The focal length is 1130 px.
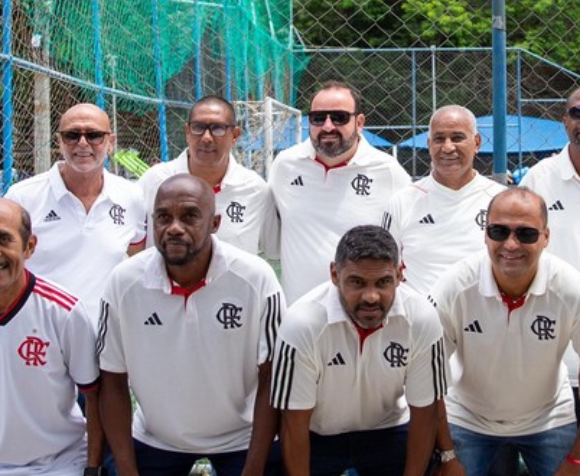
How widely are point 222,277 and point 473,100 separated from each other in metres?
23.9

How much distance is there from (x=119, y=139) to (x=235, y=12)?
8.74 feet

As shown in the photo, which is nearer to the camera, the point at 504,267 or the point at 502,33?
the point at 504,267

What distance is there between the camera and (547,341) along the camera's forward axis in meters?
4.00

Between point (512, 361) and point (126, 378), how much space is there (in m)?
1.34

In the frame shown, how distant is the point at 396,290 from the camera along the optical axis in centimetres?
385

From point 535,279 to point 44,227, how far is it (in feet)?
6.93

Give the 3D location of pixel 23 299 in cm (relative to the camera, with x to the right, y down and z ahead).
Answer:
(-89, 20, 399)

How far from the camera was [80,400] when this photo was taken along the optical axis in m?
4.52

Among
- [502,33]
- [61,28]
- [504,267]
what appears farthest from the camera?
[61,28]

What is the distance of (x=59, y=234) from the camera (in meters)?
4.88

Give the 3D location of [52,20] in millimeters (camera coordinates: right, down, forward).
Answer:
(-2182, -2015, 10631)

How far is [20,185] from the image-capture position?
16.6 feet

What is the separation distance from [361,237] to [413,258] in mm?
1052

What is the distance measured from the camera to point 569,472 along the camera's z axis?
395cm

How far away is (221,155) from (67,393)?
129 cm

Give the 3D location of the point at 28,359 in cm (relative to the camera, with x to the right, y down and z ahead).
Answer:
(-87, 40, 399)

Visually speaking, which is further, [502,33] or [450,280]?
[502,33]

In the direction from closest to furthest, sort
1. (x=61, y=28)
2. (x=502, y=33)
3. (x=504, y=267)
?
(x=504, y=267)
(x=502, y=33)
(x=61, y=28)

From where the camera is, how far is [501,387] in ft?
13.4

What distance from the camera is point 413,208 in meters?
4.77

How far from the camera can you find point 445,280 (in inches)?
163
